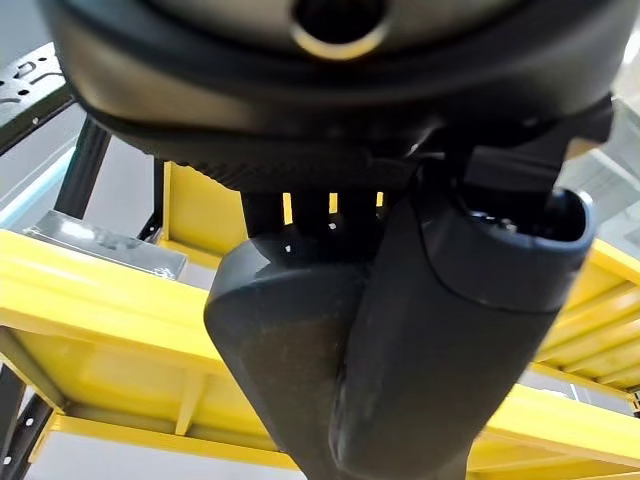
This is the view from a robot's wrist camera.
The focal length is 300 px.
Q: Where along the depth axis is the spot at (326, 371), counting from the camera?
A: 0.090 m
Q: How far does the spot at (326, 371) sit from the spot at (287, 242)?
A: 0.040 m
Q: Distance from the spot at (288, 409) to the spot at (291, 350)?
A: 0.027 m
